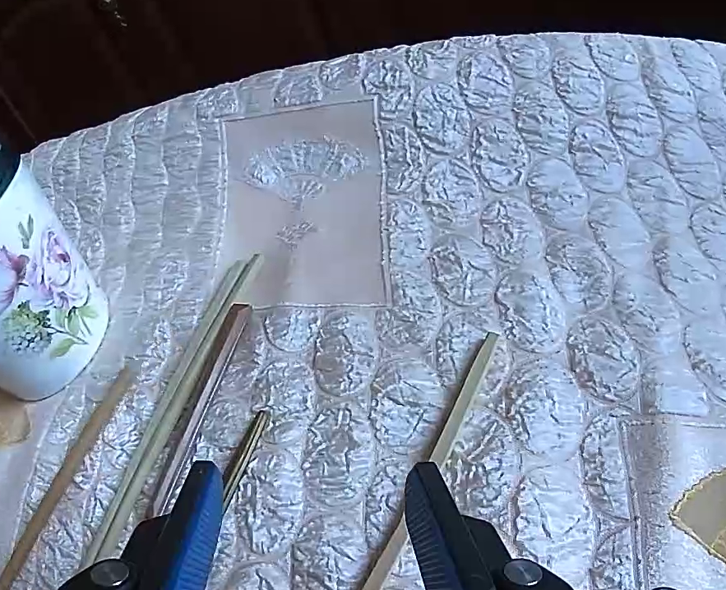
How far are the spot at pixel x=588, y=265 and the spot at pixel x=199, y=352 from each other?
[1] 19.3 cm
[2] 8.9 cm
1
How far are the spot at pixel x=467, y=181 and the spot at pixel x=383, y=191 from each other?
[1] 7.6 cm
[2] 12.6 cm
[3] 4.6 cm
3
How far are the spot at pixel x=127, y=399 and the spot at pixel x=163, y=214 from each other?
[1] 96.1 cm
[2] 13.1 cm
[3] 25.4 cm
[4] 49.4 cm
2
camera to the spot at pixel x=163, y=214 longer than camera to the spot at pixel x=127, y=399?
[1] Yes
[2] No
1
